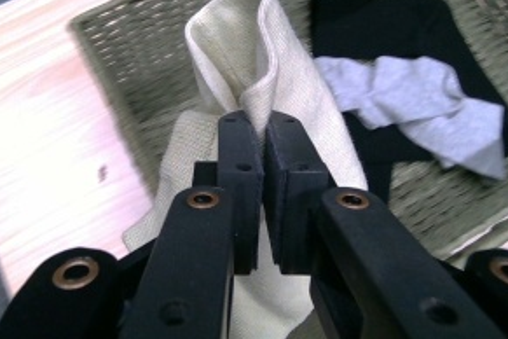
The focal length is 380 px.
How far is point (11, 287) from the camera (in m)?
0.319
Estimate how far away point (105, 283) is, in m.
0.058
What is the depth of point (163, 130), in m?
0.353
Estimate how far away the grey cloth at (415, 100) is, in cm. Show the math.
True size ≈ 16.6 cm
Opposite edges: (332, 58), (502, 144)
Size in pixels = √((502 − 332)² + (144 − 58)²) = 191 px
Distance = focal length × true size ÷ size in pixels = 380 × 16.6 ÷ 191 = 33.0 cm
